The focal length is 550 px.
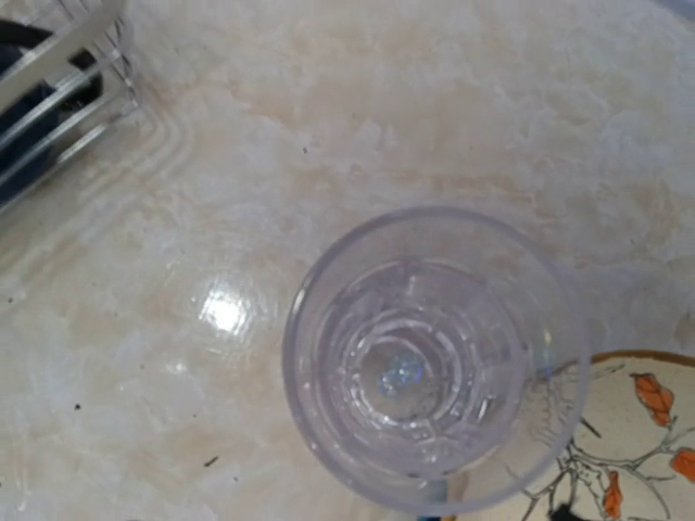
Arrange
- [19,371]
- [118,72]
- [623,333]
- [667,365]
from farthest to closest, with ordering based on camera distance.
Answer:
[118,72], [623,333], [19,371], [667,365]

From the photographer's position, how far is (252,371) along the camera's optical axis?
275mm

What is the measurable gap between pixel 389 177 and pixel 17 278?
0.214 metres

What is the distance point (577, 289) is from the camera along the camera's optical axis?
0.296m

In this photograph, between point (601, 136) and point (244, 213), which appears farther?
point (601, 136)

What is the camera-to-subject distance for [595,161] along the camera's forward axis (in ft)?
1.044

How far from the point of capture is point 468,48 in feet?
1.095

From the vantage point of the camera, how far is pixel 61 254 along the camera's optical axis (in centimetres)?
28.4

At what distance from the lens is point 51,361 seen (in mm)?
269

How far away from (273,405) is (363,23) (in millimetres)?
236

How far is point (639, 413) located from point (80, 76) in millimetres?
305

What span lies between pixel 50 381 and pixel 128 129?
0.484 ft

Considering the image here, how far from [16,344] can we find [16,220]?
0.071m

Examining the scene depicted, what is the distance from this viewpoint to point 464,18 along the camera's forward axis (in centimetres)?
34.0

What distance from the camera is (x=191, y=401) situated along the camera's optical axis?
269mm

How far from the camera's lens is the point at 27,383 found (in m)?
0.265

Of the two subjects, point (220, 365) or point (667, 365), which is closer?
point (667, 365)

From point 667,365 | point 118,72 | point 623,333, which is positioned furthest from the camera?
point 118,72

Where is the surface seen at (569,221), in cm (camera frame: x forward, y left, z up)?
(30.7, -13.1, 2.3)

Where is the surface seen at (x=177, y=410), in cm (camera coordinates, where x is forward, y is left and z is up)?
(26.7, 8.3, -7.5)

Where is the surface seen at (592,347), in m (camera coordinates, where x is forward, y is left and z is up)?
(0.288, -0.138, -0.048)

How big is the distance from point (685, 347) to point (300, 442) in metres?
0.226

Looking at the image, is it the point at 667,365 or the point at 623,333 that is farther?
the point at 623,333
